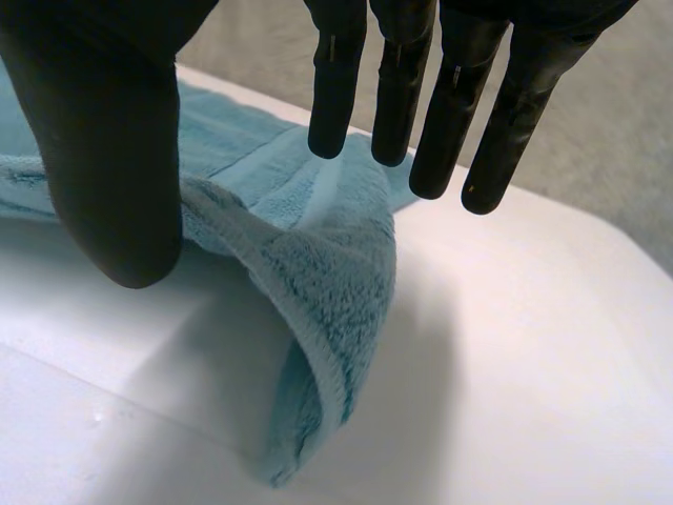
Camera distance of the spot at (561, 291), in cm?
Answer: About 39.1 centimetres
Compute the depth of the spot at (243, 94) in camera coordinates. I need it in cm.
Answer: About 60.6 centimetres
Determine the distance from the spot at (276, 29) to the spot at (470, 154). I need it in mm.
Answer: About 330 millimetres
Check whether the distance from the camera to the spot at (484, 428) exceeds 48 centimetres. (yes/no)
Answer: No
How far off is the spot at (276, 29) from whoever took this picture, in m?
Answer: About 0.590 metres
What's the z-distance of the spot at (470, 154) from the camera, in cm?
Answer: About 58.7 centimetres
